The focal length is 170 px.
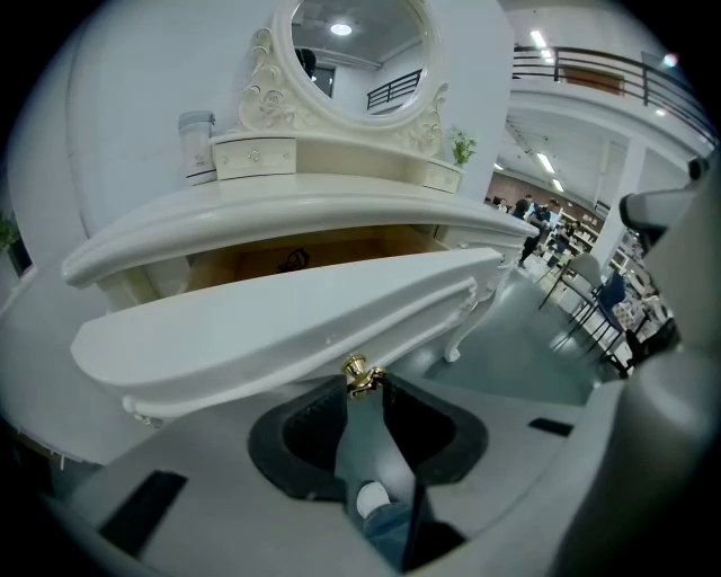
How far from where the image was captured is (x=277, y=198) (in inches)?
4.12

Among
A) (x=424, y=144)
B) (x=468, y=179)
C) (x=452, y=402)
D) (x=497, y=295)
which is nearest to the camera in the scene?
(x=452, y=402)

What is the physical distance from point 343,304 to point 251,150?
1.263 ft

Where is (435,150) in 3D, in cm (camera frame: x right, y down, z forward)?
(27.2, -52.5, 50.2)

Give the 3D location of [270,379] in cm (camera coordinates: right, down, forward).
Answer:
(-5.2, 5.0, 8.1)

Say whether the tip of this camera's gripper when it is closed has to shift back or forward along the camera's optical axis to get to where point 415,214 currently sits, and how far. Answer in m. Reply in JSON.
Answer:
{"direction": "forward", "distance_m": 0.064}

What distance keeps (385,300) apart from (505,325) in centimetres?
158.5

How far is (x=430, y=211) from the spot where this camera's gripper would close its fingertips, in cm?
17.8

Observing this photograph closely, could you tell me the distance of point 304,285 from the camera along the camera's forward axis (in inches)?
3.91

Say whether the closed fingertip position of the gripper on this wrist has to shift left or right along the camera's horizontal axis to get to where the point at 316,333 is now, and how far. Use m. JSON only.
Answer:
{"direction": "left", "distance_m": 0.034}

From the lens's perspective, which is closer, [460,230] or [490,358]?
[460,230]

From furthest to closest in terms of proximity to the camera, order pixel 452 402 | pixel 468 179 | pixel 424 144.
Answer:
pixel 468 179 → pixel 424 144 → pixel 452 402

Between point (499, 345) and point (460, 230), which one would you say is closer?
point (460, 230)

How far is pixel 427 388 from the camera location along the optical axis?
0.07m

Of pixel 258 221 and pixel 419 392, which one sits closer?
pixel 419 392

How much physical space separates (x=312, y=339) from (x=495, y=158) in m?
1.26

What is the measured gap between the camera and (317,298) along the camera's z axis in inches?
3.80

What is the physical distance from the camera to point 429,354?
866 millimetres

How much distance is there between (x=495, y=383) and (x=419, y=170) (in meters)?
1.14

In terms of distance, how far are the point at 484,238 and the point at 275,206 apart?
1.183 feet

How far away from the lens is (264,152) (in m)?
0.26

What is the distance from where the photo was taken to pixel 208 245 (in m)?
0.09

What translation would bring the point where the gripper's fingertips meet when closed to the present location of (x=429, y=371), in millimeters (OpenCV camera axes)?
(337, 372, 683)

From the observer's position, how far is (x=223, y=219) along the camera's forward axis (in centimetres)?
8.7

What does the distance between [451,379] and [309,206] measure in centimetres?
97.4

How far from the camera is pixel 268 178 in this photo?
25.7 cm

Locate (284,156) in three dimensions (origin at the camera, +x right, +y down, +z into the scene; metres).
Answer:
(-0.167, -0.283, 0.284)
